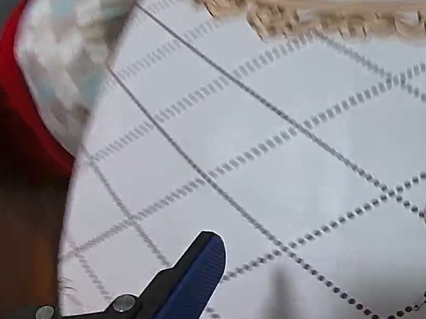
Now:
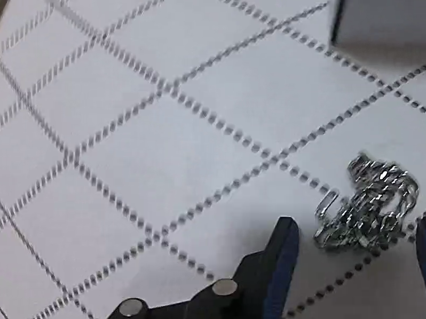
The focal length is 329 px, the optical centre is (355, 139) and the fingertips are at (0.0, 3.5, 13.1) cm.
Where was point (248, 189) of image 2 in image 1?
[369, 216]
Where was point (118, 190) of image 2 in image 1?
[250, 208]
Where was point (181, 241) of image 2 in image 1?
[306, 254]
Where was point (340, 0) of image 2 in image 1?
out of view
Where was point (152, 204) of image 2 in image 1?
[281, 222]
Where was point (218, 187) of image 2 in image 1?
[342, 213]
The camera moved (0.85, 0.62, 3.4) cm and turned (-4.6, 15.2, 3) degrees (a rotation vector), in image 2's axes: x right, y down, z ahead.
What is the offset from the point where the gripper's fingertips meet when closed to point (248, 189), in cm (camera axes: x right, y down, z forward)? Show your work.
Same point in image 1: (369, 216)
Lens distortion: too large to triangulate
Estimated depth ≈ 12.8 cm
Right of the camera ≈ -4.4 cm
Down from the camera ≈ 2.0 cm
From the fingertips = (right, down, depth) - fingertips = (-4.4, 2.0, 12.8) - (0.0, 3.5, 13.1) = (-4.4, -1.5, -0.3) cm
If I closed now, would that point be between the fingertips? maybe
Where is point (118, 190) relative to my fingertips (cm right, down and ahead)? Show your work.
Same point in image 1: (250, 208)
Lens distortion: too large to triangulate
Estimated depth ≈ 11.6 cm
Right of the camera ≈ -10.4 cm
Down from the camera ≈ 2.2 cm
From the fingertips = (right, down, depth) - fingertips = (-10.4, 2.2, 11.6) - (0.0, 3.5, 13.1) = (-10.4, -1.3, -1.5) cm
If I closed now, would that point be between the fingertips? no
